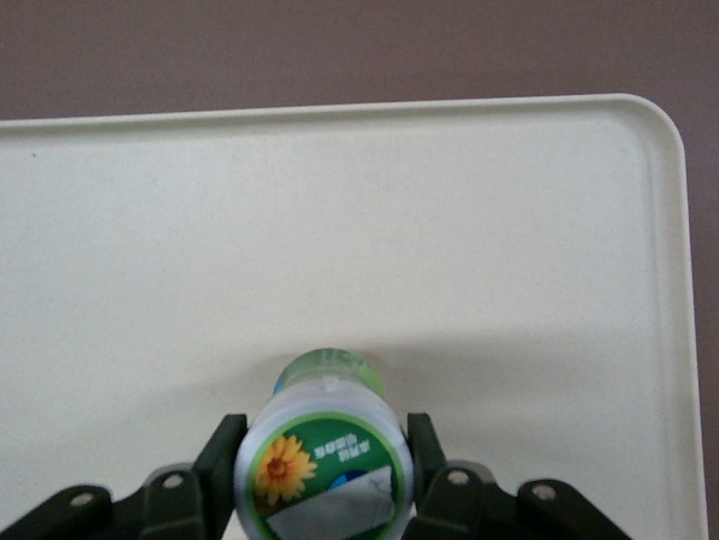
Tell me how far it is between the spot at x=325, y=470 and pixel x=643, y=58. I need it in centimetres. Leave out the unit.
27.1
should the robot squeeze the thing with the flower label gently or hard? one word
gently
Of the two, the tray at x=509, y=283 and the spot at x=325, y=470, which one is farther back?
tray
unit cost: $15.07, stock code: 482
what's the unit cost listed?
it's $15.07
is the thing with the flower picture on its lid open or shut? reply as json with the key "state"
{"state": "shut"}
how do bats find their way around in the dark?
most bats use echolocation, making calls and listening for the echoes.
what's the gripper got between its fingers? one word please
container
